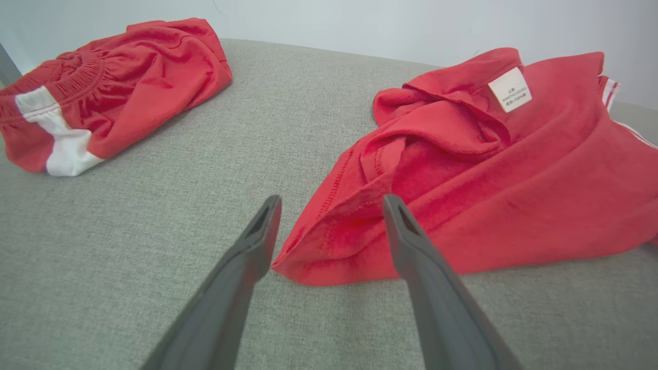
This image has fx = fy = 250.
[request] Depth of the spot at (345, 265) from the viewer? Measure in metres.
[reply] Around 0.147 metres.
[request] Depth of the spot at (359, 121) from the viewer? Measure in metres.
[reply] Around 0.236 metres.
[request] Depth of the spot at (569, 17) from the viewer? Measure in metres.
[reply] Around 0.478 metres.
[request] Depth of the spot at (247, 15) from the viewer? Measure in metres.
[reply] Around 0.535 metres.
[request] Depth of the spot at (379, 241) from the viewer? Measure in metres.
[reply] Around 0.148 metres.
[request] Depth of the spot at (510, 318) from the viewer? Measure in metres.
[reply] Around 0.143 metres.
